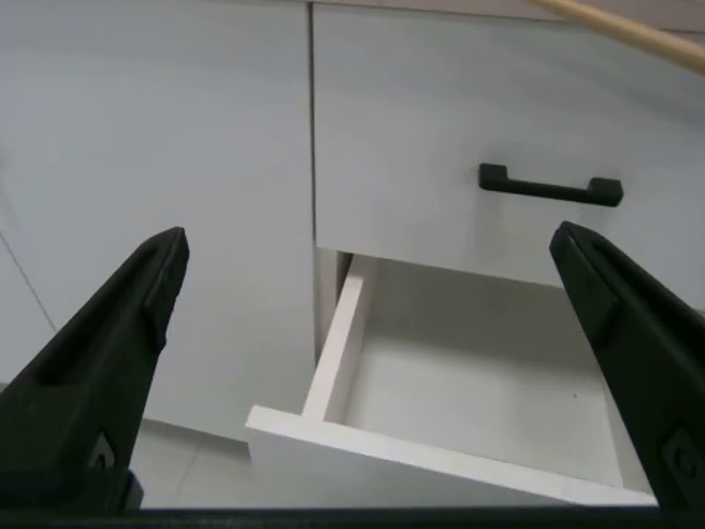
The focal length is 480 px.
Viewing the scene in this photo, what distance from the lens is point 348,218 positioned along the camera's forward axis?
1.433 feet

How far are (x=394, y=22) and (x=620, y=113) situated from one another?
6.59 inches

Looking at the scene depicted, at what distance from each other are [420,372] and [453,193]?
24.8cm

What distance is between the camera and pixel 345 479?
0.346 m

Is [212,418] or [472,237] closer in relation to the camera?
[472,237]

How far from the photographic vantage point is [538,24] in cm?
30.9

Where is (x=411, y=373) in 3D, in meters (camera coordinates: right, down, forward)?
(0.068, 0.128, 0.564)

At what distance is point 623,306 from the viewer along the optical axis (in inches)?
4.07

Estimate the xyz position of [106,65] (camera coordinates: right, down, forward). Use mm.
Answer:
(-199, -161, 384)

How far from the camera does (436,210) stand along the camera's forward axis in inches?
16.29

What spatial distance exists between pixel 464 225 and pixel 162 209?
28.9 centimetres

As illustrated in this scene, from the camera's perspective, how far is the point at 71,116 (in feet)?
1.386

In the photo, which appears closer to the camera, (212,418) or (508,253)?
(508,253)

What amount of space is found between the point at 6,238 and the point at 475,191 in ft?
1.708

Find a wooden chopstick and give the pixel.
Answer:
[693, 53]

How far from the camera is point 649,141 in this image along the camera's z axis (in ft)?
1.133

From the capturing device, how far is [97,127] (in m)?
0.424

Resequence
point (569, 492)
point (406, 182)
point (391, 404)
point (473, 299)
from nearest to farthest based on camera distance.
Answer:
point (569, 492)
point (406, 182)
point (391, 404)
point (473, 299)

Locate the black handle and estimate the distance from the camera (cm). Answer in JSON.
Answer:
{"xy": [550, 187], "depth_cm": 35.9}
